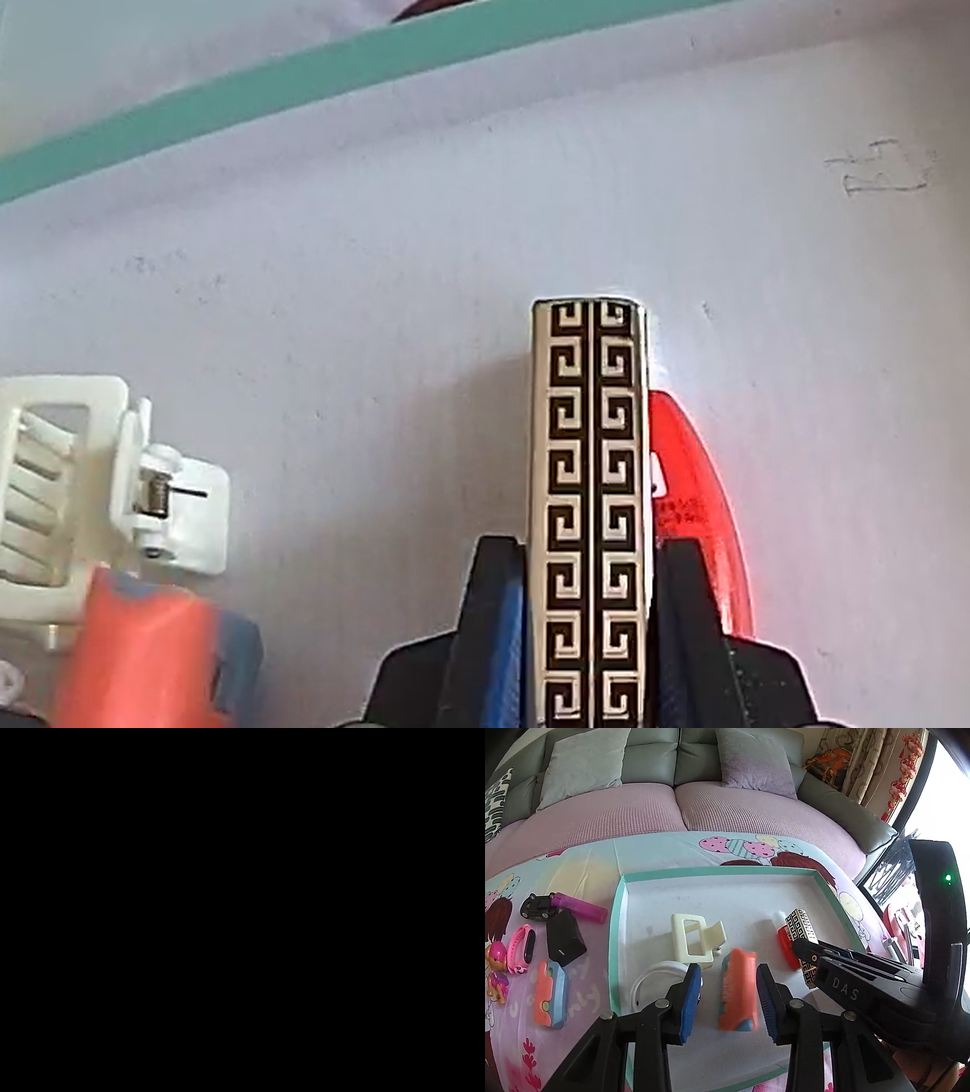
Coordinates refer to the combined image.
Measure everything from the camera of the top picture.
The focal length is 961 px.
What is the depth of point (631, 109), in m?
0.206
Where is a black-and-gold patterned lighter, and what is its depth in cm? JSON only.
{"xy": [591, 509], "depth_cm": 11.5}
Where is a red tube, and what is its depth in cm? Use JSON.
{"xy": [693, 479], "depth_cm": 14.5}
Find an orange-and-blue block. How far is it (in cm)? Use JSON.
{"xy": [155, 694], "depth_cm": 12.2}
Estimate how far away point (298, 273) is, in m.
0.206
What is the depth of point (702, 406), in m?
0.169
